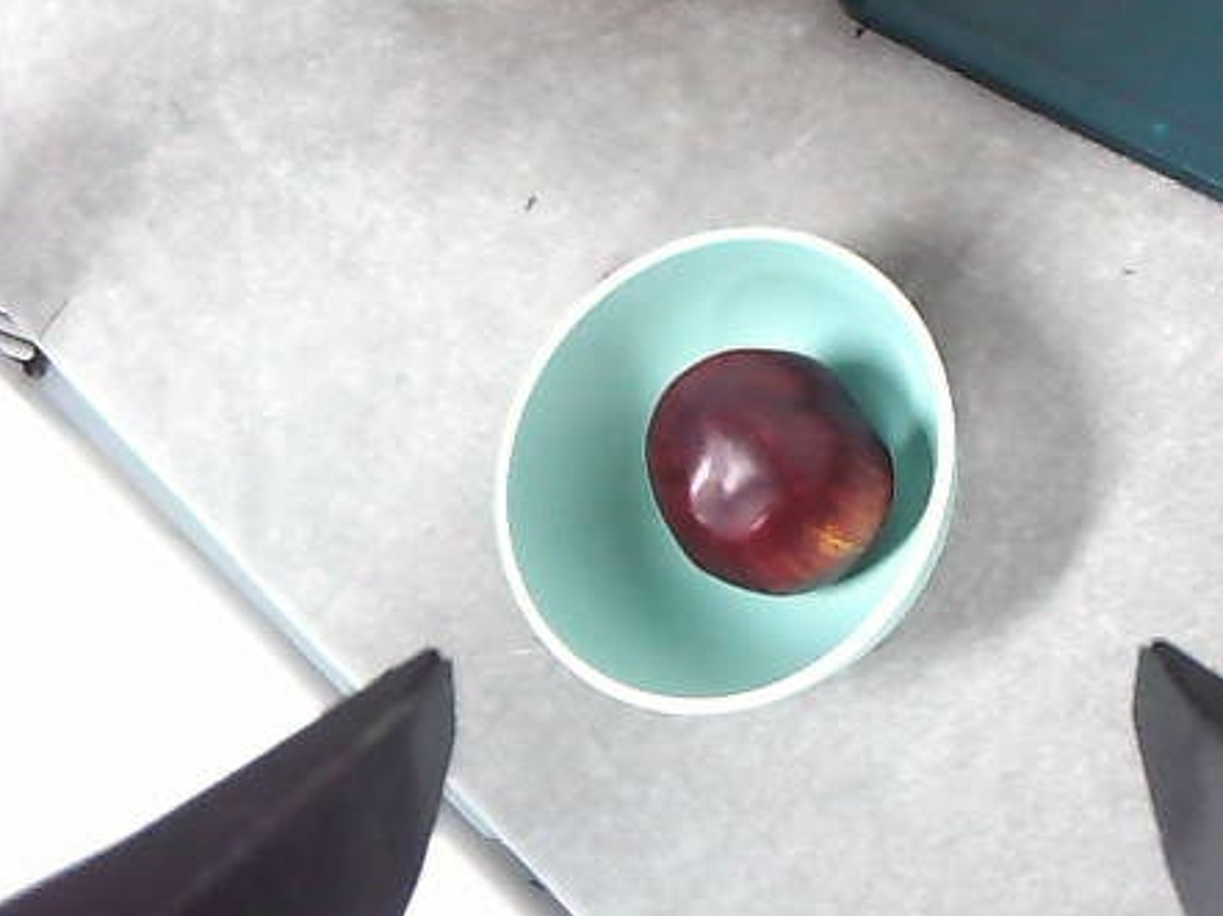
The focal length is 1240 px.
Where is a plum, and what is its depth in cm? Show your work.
Position in the image: (767, 469)
Edges: (692, 369), (840, 576)
Span in the image = √((840 − 692)² + (576 − 369)²) = 254 px
Physical span ≈ 6.1 cm
Depth = focal length × physical span ÷ span in the image = 1240 × 6.1 ÷ 254 = 29.8 cm
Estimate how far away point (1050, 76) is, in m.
0.35
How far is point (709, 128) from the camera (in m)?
0.40
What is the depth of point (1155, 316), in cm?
32.9
